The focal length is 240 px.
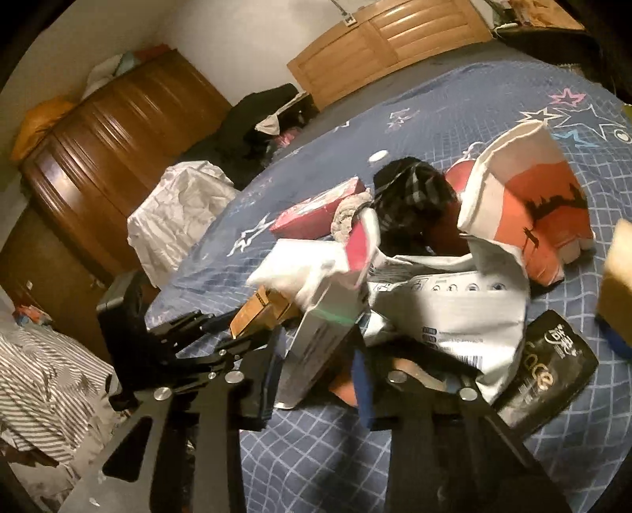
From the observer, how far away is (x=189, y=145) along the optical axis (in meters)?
1.724

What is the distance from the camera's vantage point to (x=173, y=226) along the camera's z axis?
3.984 feet

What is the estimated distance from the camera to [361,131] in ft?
1.892

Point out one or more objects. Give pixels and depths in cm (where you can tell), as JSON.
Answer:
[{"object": "black packet", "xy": [549, 379]}, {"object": "white printed bag", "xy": [454, 303], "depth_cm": 9.3}, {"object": "wardrobe", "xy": [99, 165]}, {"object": "black bag", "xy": [415, 193]}]

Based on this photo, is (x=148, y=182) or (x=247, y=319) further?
(x=148, y=182)

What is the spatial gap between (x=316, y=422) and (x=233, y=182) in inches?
65.37

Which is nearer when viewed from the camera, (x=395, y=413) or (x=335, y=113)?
(x=395, y=413)

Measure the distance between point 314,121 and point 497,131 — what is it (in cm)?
149.1

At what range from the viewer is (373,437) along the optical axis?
0.108 metres

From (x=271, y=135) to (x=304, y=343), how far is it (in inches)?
70.47

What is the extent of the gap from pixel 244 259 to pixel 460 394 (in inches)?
15.92

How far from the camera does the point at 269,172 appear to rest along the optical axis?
1.016 m

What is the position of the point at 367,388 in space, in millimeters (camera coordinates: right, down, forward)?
(17, 40, 73)

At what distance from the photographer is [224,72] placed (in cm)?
167.6

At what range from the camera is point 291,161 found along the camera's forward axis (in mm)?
867

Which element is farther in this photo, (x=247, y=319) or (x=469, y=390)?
(x=247, y=319)

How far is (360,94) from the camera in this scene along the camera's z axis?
3.836ft

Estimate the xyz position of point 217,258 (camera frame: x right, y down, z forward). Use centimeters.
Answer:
(-24.6, -2.6, 56.8)
